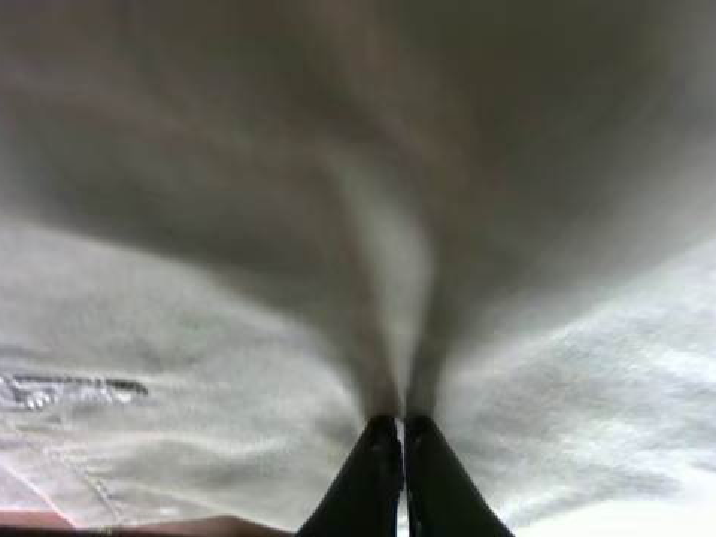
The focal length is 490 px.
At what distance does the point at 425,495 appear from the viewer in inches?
2.46

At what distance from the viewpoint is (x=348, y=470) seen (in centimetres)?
7.0

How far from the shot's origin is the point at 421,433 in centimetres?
8.1

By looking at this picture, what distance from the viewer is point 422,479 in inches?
2.62

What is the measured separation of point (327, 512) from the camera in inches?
2.35
